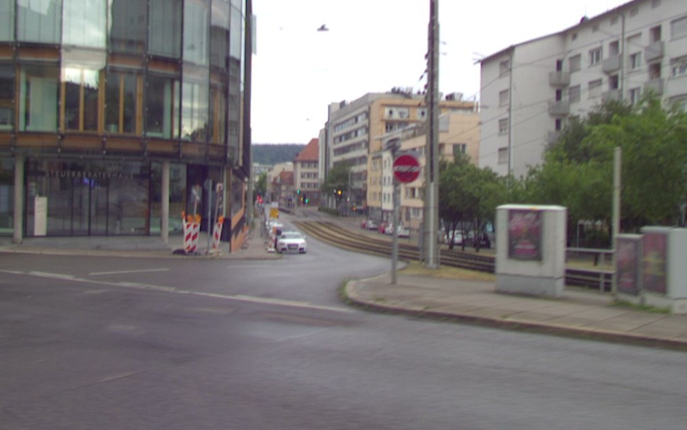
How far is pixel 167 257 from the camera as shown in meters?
26.9

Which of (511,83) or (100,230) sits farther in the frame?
(511,83)

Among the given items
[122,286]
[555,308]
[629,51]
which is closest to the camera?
[555,308]

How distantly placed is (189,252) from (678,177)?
737 inches

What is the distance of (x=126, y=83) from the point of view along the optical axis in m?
29.2

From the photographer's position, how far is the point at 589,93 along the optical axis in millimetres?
64674

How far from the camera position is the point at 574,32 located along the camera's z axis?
66.8 metres

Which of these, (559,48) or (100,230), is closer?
(100,230)

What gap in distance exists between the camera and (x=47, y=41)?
25.4m

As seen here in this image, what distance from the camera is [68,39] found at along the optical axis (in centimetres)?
2571

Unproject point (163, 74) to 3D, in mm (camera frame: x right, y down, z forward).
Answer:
(-7298, -5530, 27850)

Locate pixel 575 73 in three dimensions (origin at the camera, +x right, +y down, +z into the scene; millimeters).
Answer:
(21258, -12765, 66660)

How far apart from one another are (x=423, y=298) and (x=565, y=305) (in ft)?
6.77

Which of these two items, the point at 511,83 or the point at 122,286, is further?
the point at 511,83

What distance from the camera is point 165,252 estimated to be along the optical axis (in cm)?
2822

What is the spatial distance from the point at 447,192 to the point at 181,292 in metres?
43.7

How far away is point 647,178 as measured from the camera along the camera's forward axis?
1149 inches

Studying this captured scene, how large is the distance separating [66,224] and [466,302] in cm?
2845

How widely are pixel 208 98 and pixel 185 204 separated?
4.96 metres

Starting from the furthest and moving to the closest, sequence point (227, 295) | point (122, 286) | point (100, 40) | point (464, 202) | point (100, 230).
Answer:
point (464, 202)
point (100, 230)
point (100, 40)
point (122, 286)
point (227, 295)

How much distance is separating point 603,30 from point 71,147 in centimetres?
5034

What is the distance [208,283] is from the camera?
14339mm

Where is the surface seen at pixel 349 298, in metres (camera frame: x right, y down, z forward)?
(0.07, 1.28, 11.39)
